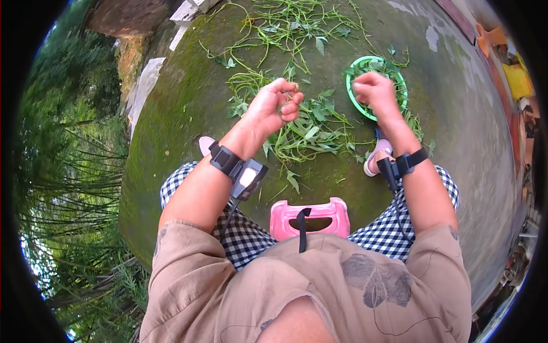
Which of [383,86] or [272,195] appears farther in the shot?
[272,195]

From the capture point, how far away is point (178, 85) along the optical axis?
75.5 cm

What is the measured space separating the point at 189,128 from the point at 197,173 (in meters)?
0.679

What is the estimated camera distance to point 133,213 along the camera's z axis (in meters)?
1.071

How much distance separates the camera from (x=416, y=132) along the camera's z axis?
2.065 ft

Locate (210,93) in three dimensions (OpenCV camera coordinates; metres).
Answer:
(-0.347, -0.388, 0.754)

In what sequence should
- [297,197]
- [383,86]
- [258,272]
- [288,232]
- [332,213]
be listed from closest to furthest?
[258,272], [383,86], [288,232], [332,213], [297,197]

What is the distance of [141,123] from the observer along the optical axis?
846 mm

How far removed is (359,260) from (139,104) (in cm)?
236.0

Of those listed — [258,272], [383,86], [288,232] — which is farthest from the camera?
[288,232]

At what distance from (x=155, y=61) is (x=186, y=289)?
2.095 m

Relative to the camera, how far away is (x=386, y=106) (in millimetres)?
265

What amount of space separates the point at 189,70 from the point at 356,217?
3.792 ft

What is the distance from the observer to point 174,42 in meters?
0.842

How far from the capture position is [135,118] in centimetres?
149.6

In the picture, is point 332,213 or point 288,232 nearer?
point 288,232

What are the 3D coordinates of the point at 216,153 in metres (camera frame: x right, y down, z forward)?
(-0.104, -0.032, 0.272)

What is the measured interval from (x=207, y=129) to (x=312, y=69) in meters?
0.577

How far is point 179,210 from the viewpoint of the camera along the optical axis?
0.795 ft

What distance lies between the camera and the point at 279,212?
742 millimetres

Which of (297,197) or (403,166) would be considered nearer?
(403,166)

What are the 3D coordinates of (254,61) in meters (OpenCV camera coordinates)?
(-0.124, -0.521, 0.696)

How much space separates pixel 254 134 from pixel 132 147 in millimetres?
1190
